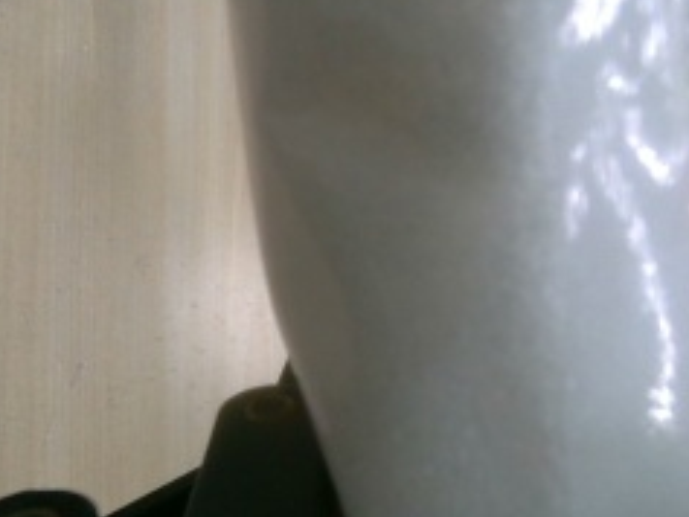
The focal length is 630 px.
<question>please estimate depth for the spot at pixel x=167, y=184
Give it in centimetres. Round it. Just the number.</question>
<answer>26</answer>
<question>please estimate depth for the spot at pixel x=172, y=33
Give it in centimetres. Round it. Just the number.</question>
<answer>27</answer>
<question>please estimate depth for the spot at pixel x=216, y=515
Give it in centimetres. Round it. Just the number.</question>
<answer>6</answer>
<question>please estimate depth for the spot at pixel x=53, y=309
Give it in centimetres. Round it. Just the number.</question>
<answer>21</answer>
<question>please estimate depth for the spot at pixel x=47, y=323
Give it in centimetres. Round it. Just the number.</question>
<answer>20</answer>
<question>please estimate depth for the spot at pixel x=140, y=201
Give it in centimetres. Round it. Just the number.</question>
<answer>24</answer>
